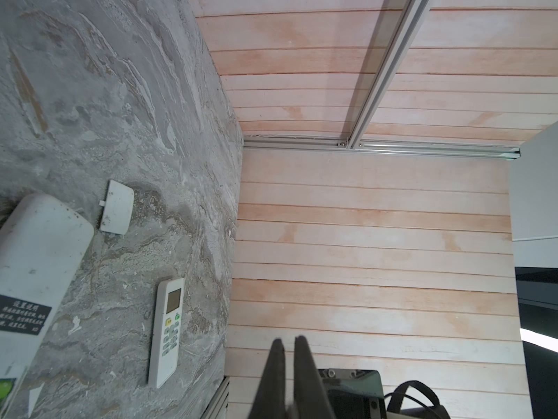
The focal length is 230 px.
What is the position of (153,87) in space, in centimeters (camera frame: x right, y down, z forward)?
(-16.0, -14.6, 31.2)

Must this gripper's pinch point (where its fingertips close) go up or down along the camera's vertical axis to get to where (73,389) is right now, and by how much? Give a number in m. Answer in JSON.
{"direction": "down", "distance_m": 0.095}

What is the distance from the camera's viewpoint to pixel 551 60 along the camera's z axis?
496 mm

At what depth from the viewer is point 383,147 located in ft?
2.691

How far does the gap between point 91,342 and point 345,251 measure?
68.5 cm

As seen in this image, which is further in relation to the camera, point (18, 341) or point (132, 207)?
point (132, 207)

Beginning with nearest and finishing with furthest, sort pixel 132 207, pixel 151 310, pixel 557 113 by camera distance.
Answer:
pixel 132 207
pixel 151 310
pixel 557 113

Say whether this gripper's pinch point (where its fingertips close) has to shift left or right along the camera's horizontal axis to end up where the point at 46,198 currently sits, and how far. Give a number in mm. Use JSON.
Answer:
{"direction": "left", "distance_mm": 168}

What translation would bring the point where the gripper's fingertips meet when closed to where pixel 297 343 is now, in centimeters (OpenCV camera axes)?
(0.4, -0.7, -0.7)

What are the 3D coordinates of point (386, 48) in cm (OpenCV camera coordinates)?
(21.5, -29.9, 46.7)

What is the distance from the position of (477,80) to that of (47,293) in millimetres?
828

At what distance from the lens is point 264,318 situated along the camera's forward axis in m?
0.757

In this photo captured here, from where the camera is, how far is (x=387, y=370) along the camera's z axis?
2.320 feet

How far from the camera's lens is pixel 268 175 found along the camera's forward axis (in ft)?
2.757

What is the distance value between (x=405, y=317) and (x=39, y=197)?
0.871m

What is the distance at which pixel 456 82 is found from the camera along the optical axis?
1.855 feet

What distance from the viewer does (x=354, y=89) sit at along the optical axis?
0.613 meters

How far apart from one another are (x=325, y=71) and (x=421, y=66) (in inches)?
8.52

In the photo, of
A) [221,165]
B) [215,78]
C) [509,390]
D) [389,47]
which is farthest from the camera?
[509,390]

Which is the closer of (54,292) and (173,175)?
(54,292)

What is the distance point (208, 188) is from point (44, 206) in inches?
13.35

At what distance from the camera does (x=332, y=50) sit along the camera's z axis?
506mm

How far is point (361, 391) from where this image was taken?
189 mm

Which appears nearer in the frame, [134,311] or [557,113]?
[134,311]

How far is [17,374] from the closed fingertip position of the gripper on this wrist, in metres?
0.192

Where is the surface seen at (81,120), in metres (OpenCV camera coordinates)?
(-0.171, -0.072, 0.213)

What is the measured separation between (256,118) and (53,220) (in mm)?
635
